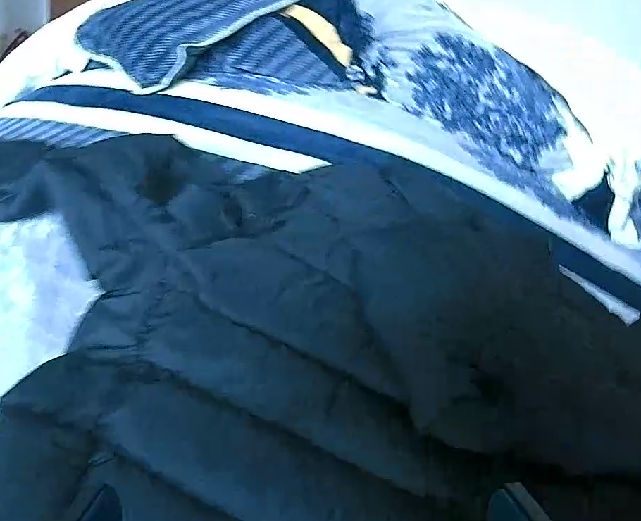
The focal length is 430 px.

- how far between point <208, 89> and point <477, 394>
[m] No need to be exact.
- 0.68 m.
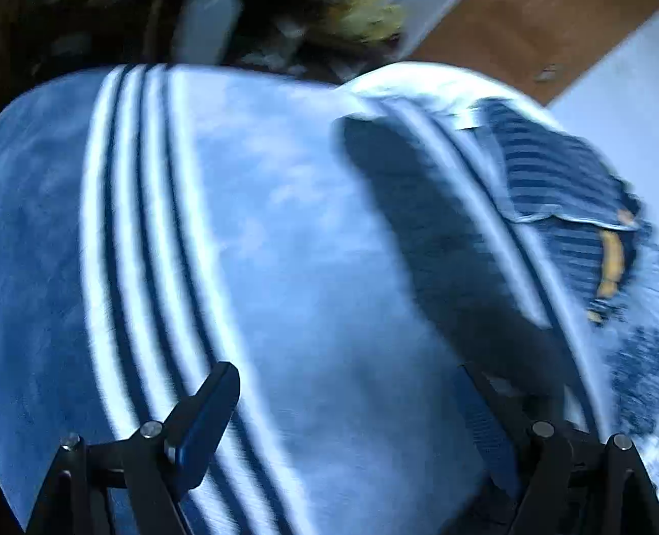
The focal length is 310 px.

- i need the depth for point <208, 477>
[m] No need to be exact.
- 0.13 m.
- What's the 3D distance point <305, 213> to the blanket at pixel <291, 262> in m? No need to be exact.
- 0.05 m.
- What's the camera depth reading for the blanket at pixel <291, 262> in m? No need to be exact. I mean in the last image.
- 0.22 m.
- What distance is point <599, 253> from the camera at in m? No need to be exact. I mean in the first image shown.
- 0.61 m.
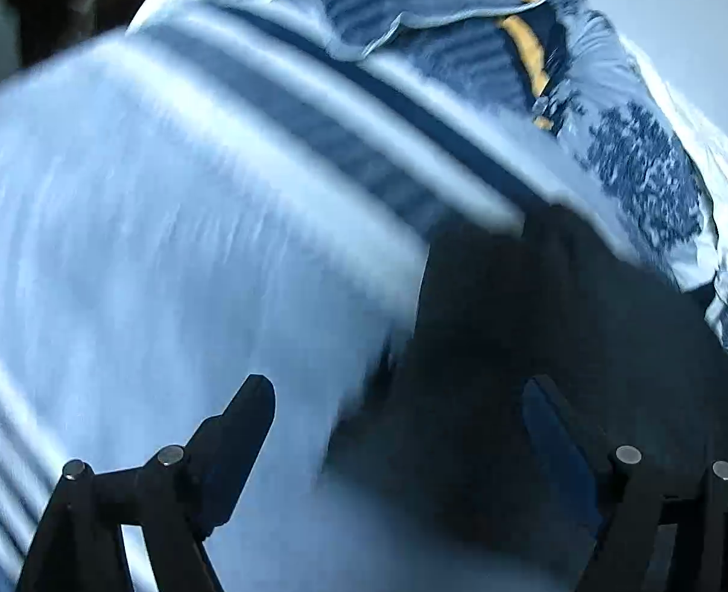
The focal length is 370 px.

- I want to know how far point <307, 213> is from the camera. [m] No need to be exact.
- 0.28 m.
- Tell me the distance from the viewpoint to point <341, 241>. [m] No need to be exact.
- 0.28 m.
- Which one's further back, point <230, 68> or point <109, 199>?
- Point <230, 68>.
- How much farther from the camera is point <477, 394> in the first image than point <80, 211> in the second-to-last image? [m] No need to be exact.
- 0.13 m.
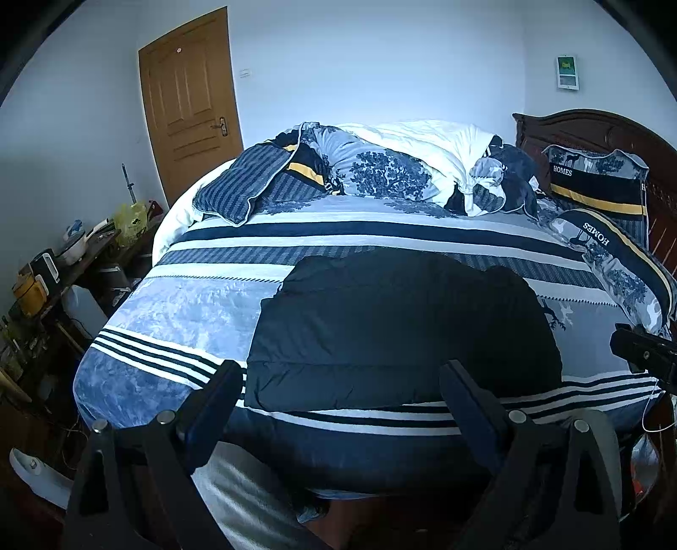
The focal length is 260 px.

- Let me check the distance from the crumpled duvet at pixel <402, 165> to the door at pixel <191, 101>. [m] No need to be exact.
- 2.02 m.
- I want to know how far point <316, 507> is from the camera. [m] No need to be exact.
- 0.47 m.
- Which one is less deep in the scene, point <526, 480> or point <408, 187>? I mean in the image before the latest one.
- Point <526, 480>.
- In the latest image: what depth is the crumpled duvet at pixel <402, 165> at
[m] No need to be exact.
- 0.91 m.
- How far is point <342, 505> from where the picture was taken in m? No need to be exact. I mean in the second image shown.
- 0.15 m.
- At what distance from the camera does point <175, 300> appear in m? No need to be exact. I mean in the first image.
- 0.29 m.
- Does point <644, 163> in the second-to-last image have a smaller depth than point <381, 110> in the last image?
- Yes.
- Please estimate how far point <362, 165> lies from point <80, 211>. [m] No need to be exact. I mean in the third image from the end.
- 0.27 m.
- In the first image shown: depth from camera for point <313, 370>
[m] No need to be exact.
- 0.27 m.
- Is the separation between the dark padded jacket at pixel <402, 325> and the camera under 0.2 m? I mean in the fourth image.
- No.
